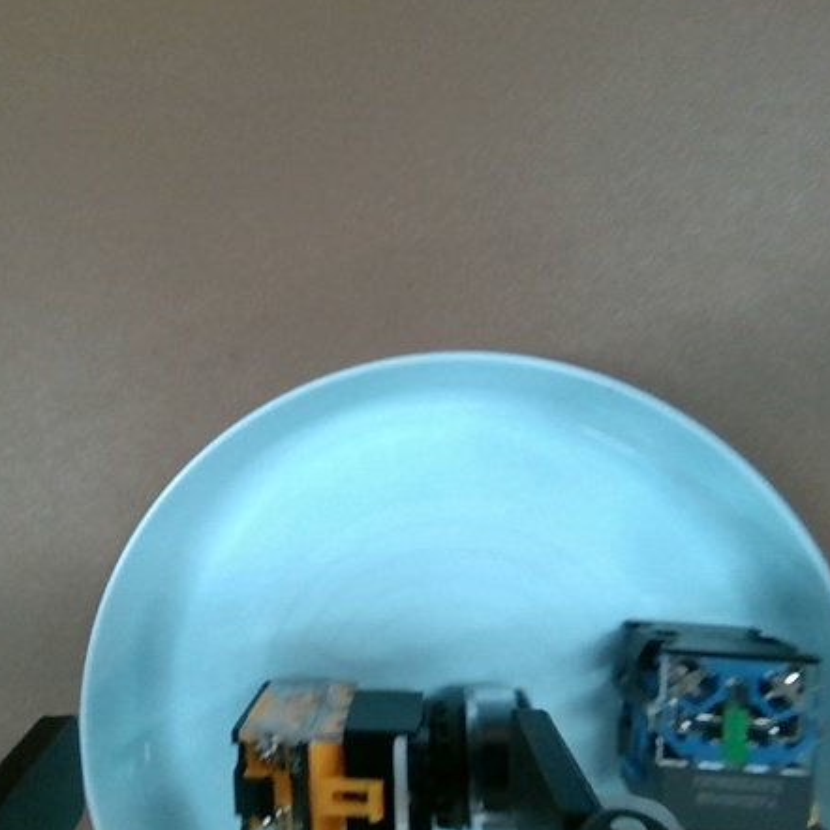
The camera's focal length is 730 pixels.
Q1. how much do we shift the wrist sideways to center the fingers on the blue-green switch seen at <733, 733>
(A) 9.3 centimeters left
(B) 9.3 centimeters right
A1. (B)

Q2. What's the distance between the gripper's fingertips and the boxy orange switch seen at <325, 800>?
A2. 1.6 centimeters

